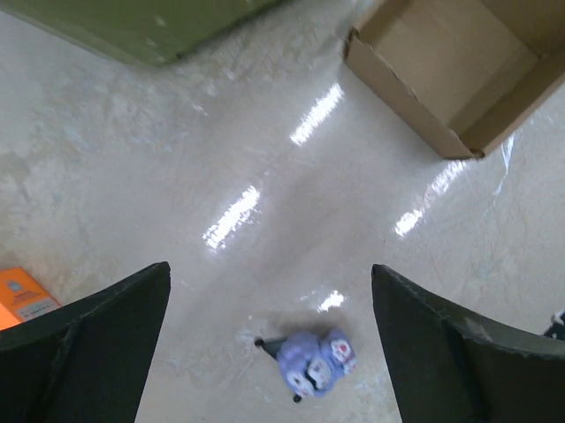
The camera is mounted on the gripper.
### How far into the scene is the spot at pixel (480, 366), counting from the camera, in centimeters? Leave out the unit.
6.6

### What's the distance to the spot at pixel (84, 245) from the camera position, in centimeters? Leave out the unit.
29.8

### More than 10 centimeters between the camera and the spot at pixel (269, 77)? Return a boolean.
True

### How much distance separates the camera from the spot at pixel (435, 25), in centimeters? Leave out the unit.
25.4

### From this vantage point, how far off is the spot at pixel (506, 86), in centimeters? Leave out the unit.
25.2

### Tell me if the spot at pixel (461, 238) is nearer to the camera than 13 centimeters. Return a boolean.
False

